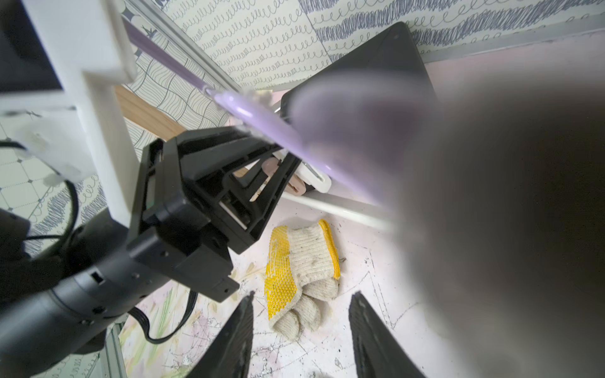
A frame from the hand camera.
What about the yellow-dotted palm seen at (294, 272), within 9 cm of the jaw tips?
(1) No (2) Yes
(1) No
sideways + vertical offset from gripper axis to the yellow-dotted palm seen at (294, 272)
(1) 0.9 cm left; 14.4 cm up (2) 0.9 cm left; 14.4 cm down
(2) 0.9 cm left; 14.4 cm down
